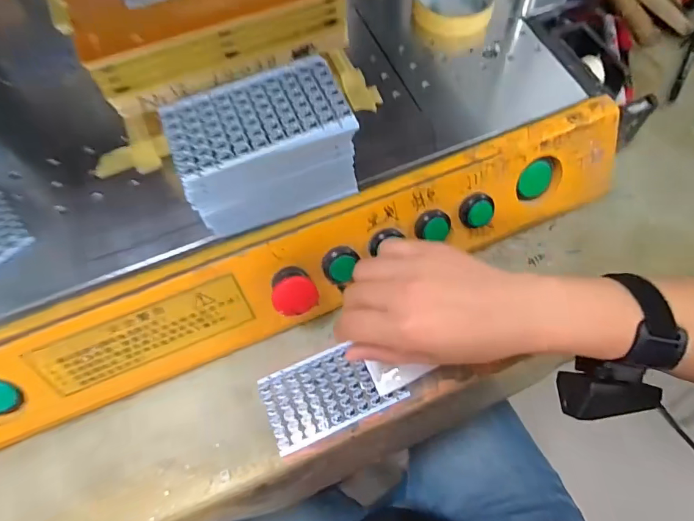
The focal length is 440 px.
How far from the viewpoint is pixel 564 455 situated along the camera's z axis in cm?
82.7

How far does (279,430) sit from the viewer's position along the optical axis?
363 mm

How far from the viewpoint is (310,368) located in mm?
383

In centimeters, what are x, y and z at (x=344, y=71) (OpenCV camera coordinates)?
(-0.1, -17.7, 40.9)

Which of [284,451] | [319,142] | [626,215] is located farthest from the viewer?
[626,215]

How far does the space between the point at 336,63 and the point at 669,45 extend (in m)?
0.416

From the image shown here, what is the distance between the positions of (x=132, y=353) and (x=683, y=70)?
25.57 inches

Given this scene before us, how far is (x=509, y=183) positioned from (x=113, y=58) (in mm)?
328

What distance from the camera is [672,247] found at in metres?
0.408

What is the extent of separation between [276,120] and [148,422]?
0.271 metres

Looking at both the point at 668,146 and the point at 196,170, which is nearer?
the point at 196,170

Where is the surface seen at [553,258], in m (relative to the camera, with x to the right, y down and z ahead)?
(0.202, -0.002, 0.414)

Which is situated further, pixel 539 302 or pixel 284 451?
pixel 284 451

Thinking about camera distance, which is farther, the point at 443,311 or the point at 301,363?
the point at 301,363

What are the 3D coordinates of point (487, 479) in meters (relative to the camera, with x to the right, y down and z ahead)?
(0.173, 0.268, 0.531)

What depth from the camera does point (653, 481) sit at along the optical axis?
2.329ft

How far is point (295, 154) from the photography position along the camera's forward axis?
0.293m

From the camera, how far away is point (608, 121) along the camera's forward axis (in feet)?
1.233

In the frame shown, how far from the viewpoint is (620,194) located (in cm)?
43.1

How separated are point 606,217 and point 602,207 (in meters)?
0.011

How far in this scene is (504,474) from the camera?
528mm

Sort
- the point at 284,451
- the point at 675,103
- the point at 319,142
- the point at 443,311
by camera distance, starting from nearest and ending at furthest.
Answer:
1. the point at 443,311
2. the point at 319,142
3. the point at 284,451
4. the point at 675,103

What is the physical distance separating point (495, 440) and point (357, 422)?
27.4 centimetres
